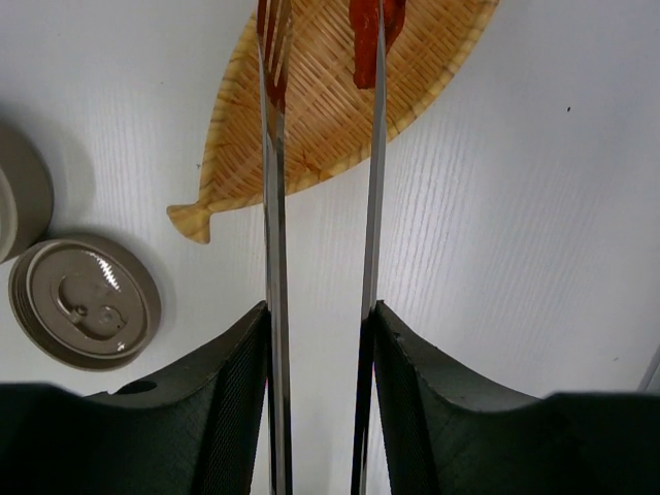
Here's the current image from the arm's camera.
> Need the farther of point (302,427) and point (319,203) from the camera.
point (302,427)
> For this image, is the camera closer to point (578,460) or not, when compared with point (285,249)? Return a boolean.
true
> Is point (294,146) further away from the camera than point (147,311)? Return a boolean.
false
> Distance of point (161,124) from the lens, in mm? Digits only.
275
